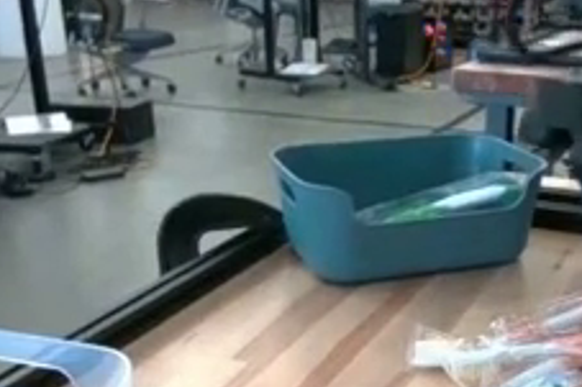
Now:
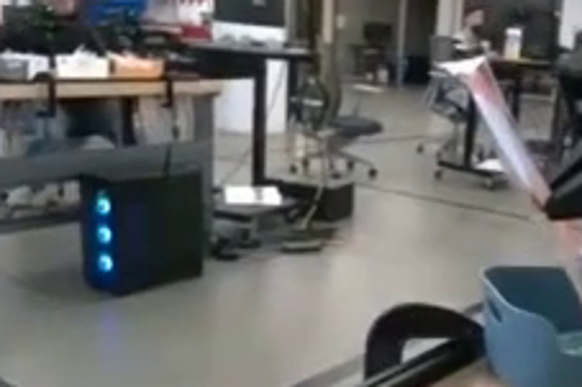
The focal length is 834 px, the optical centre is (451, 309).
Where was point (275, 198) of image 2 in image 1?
[65, 125]
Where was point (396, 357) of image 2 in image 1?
[193, 252]
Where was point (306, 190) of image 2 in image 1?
[98, 113]
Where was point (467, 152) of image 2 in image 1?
[270, 57]
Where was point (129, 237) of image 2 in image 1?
out of view
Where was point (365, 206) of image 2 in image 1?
[167, 124]
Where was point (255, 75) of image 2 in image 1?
out of view
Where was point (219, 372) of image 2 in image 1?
[28, 317]
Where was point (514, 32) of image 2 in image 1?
out of view
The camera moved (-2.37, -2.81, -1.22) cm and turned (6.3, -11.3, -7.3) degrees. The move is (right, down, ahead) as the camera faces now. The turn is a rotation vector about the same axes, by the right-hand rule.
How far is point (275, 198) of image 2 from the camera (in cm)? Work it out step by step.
In image 1: (65, 125)
Lens distortion: small
Without the rotation = (65, 125) rotated by (-6.3, 11.3, 7.3) degrees = (273, 194)
Disparity in y = 194 - 198 = -4 px, too small to triangulate
Estimated depth ≈ 452.8 cm
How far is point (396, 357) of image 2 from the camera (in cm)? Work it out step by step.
In image 1: (193, 252)
Lens distortion: small
Without the rotation = (193, 252) rotated by (-6.3, 11.3, 7.3) degrees = (368, 324)
Disparity in y = 324 - 357 = -33 px
Pixels from centre = 324 - 309 = 15 px
Depth = (focal length × move down - pixels from centre × move ahead) / disparity = (834 × (-2.81) - 15 × (-1.22)) / (-33) = (-2343.54 - (-18.3)) / (-33) = -2325.24 / (-33) = 70.5 cm
